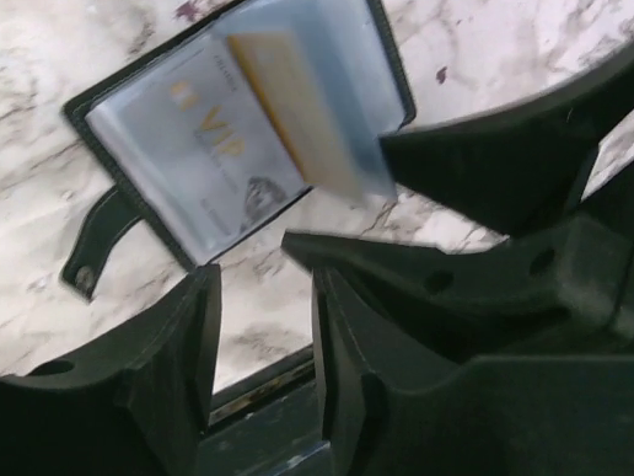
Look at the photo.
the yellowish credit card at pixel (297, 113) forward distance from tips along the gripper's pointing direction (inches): 3.7
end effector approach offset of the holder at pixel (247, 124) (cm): 10.0
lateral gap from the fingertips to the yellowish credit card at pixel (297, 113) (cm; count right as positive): +1.1
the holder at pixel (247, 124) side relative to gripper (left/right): left
